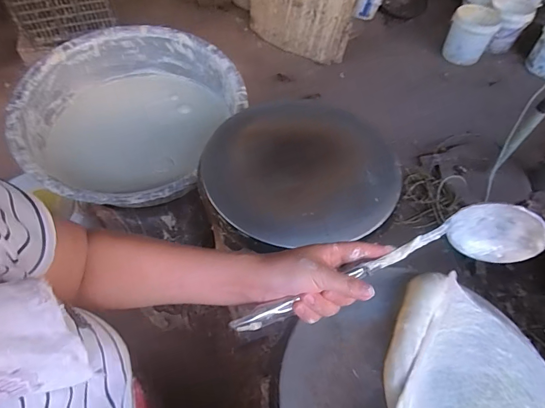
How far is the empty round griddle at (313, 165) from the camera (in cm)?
68.3
